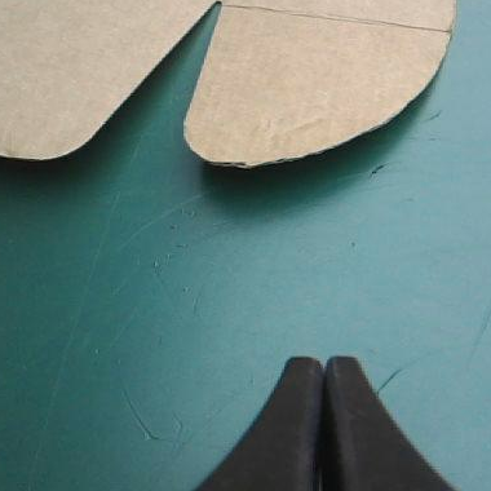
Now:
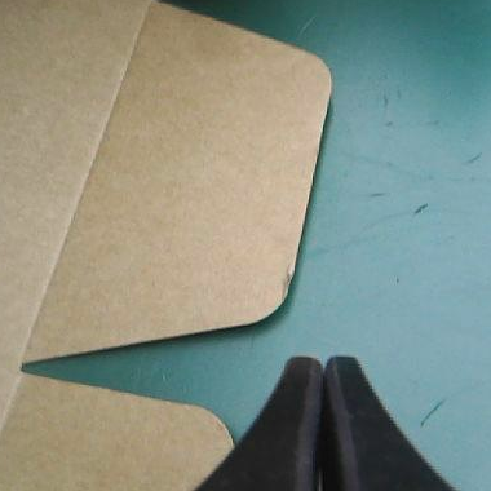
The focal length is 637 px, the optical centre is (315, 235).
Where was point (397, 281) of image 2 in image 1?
[352, 244]
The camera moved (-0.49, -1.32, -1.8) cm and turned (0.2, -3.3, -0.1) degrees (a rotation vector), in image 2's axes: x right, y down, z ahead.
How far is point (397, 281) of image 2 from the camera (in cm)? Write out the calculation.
In image 1: (352, 244)
Lens distortion: small
Corrected for the turn = (352, 244) rotated by (-0.2, 3.3, 0.1) degrees = (389, 246)
Disparity in y = 246 - 281 = -35 px
Pixels from centre = 246 - 235 = 11 px
Depth = (focal length * move down - pixels from centre * move ahead) / disparity = (637 * (-1.32) - 11 * (-1.8)) / (-35) = (-840.84 - (-19.8)) / (-35) = -821.04 / (-35) = 23.5 cm
